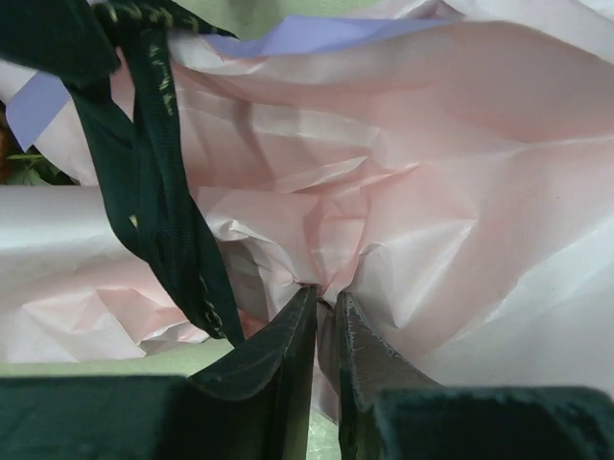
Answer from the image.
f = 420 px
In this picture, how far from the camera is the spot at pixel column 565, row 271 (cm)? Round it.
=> 12 centimetres from the camera.
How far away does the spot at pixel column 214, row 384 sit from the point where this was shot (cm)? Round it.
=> That's 7 centimetres.
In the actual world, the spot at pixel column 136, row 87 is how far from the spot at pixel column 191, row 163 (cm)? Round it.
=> About 4 centimetres.
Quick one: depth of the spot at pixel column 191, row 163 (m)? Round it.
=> It's roughly 0.16 metres from the lens.
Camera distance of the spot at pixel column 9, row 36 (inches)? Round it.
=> I'd estimate 4 inches.
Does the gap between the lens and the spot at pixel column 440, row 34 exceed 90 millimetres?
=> Yes.
